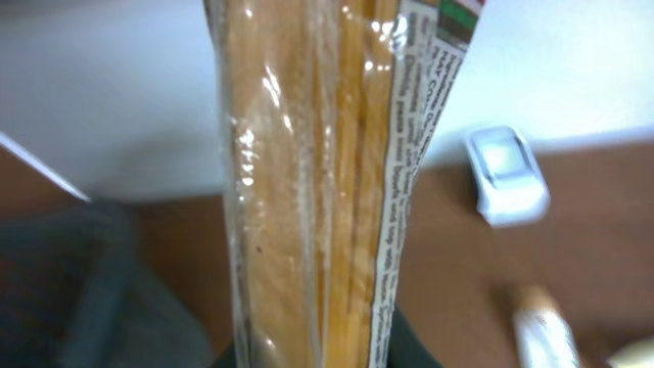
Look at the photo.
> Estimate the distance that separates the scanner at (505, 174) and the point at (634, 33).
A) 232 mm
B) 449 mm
A) 232 mm
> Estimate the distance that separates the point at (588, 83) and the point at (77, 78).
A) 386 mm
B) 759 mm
B) 759 mm
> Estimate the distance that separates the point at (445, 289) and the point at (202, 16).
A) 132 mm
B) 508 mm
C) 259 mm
B) 508 mm
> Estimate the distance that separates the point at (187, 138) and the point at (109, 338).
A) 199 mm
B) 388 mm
B) 388 mm
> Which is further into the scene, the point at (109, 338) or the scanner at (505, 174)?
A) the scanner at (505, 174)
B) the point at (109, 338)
A) the scanner at (505, 174)
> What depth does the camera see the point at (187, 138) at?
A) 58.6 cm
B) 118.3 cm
A) 58.6 cm
